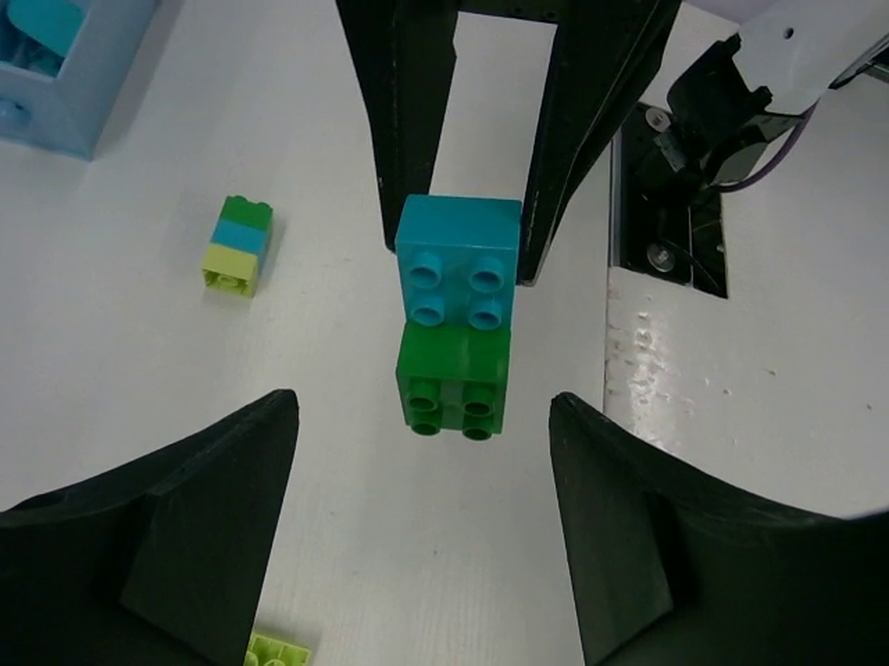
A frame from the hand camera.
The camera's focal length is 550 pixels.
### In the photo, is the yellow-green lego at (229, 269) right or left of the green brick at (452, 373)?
left

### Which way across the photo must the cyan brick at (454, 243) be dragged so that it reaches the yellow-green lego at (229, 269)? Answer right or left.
left

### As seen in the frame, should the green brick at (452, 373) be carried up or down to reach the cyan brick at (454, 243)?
up

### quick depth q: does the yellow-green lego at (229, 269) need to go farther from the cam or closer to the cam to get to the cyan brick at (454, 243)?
closer

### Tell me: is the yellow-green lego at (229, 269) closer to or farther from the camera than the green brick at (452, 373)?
farther

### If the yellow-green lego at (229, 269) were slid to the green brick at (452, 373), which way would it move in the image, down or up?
down

